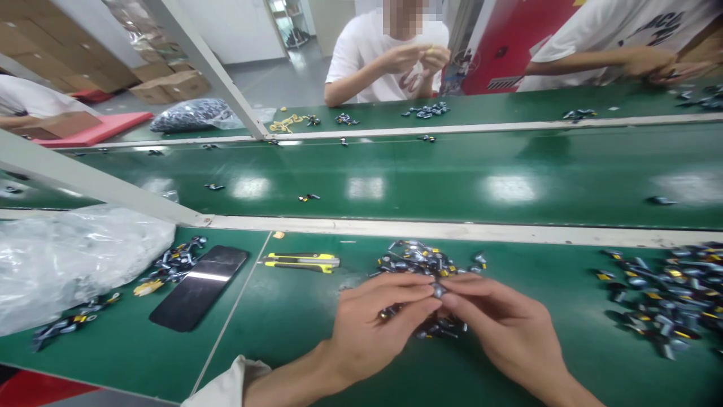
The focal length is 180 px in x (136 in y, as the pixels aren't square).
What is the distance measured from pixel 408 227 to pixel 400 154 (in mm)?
1751

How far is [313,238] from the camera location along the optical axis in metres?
0.353

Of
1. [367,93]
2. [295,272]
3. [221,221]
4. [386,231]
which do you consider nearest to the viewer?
[295,272]

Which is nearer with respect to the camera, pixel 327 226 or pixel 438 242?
pixel 438 242

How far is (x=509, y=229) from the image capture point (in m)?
0.321

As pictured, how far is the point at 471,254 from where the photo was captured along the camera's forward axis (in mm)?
299

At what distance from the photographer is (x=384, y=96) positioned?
78.8 cm

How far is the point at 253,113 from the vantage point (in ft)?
1.846

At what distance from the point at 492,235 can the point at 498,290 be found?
0.671 ft

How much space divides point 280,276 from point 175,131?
1048 mm

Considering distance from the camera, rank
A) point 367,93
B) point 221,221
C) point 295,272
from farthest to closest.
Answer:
point 367,93 > point 221,221 > point 295,272

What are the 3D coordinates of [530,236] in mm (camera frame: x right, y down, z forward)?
(312, 71, 310)

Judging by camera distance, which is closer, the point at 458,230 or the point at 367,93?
the point at 458,230

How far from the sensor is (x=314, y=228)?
0.366 meters

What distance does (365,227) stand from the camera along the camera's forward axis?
0.353 meters

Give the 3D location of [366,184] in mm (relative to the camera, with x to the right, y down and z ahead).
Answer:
(212, -537, 3172)

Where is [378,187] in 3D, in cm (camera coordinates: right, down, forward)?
(41.4, -45.1, 309.9)

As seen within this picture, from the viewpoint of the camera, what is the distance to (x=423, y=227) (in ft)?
1.130

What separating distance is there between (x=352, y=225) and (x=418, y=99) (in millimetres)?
853

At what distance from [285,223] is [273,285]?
154mm

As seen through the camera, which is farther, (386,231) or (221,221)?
(221,221)

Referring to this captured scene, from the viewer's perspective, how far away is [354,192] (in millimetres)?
3613

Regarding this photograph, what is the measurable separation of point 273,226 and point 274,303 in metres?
0.186
